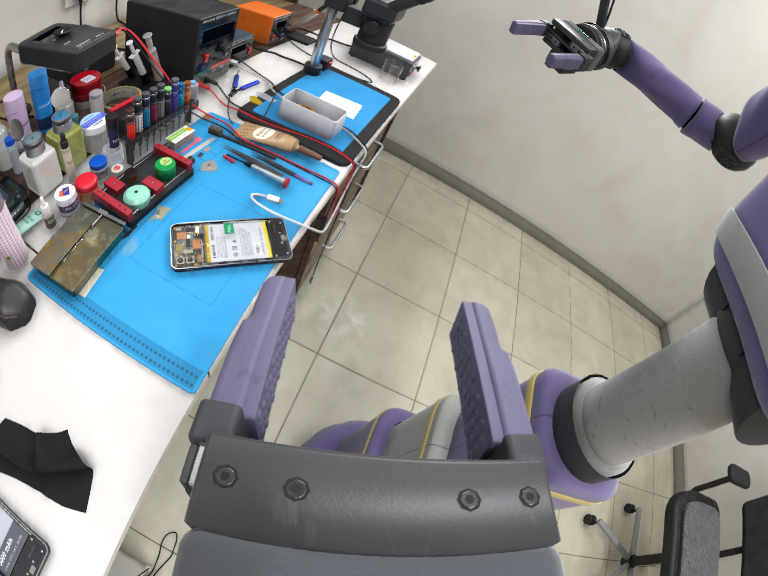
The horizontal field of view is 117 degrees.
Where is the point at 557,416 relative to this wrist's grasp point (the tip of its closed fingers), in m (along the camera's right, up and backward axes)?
(0.181, -0.125, -0.214)

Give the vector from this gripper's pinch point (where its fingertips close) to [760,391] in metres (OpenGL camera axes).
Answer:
(0.239, -0.058, -0.015)

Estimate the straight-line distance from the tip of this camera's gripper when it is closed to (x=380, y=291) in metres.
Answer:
1.409

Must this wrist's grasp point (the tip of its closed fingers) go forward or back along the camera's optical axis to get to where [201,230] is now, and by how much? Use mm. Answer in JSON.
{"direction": "forward", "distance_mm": 326}

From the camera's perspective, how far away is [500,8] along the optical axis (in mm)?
1343

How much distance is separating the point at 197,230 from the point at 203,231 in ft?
0.033

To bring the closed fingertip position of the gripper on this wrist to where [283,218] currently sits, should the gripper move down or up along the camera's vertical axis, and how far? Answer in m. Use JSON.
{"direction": "up", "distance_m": 0.105}

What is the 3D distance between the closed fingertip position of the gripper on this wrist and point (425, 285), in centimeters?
153.3

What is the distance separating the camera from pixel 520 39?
1.424 metres

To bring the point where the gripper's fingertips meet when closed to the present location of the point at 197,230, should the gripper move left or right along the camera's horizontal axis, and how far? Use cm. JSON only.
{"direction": "left", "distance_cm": 24.2}

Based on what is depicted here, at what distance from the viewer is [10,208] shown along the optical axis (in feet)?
1.084

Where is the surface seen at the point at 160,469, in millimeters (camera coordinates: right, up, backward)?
(-653, -530, -876)

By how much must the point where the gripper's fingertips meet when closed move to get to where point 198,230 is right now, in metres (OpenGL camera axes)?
(-0.242, 0.083, -0.321)

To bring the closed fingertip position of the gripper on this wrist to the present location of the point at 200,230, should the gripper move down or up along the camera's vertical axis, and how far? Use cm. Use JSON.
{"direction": "up", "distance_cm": 8.3}

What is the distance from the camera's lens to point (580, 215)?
2.003 meters

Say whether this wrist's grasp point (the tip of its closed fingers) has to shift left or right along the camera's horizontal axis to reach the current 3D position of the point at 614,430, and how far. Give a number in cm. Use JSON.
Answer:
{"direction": "right", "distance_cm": 21.6}

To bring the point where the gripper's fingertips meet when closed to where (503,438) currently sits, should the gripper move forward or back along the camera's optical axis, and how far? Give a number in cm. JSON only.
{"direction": "back", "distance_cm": 4.5}

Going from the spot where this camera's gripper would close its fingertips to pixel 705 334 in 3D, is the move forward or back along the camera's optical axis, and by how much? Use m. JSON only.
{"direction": "forward", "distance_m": 0.095}
